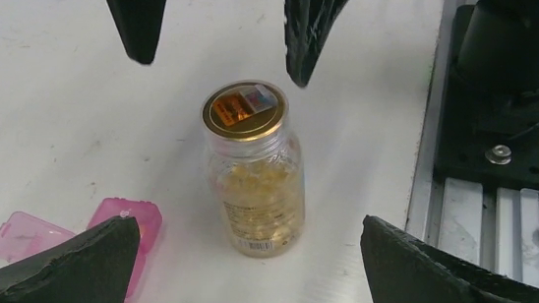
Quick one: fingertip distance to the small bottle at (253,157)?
0.032 m.
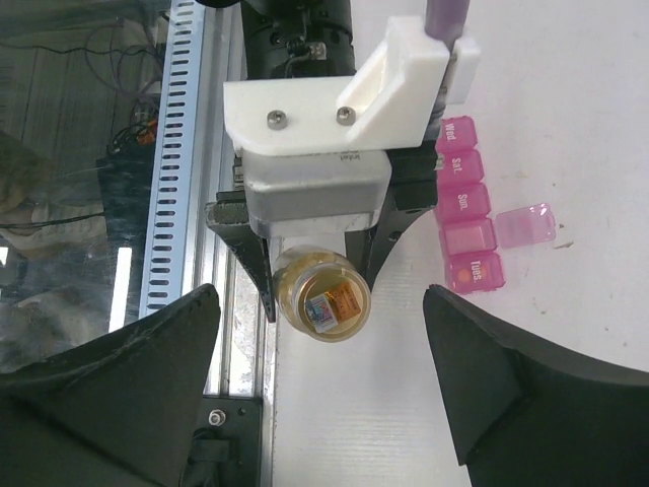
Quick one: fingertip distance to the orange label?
0.052 m.
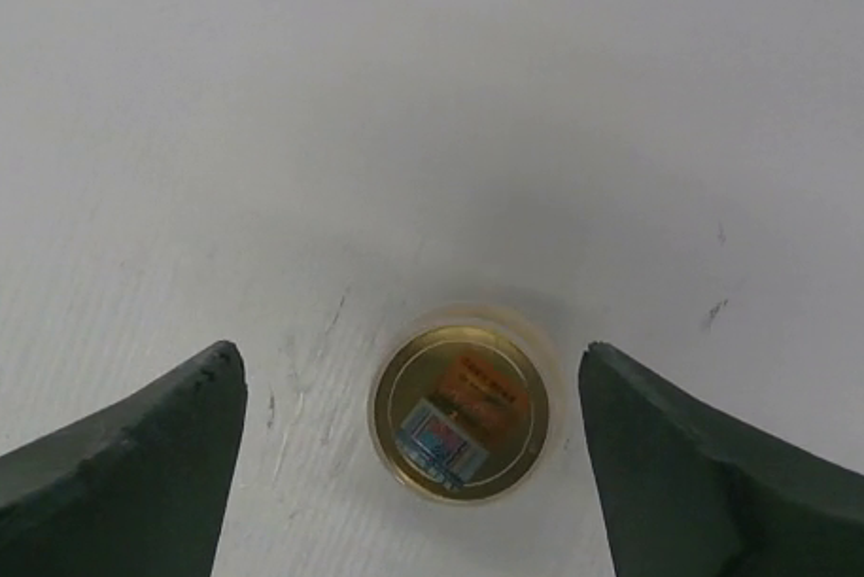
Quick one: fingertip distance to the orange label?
0.018 m.
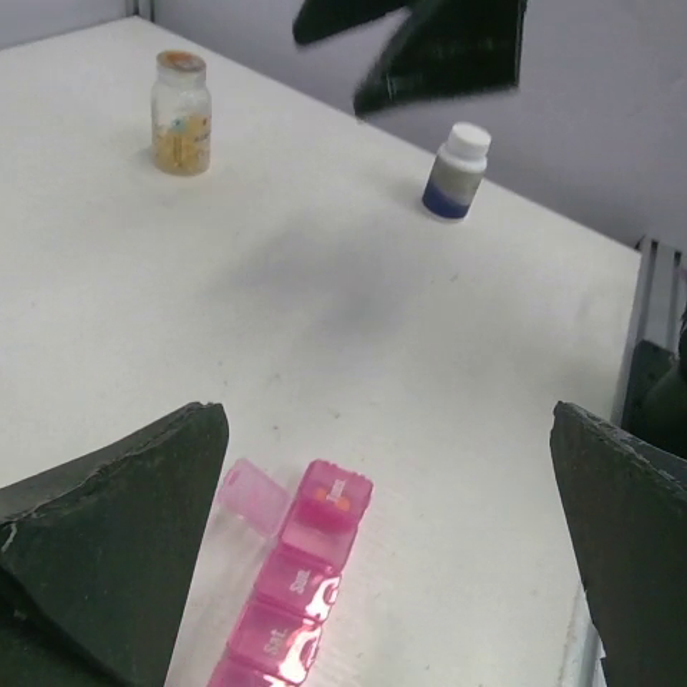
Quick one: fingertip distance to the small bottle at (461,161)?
0.432 m.
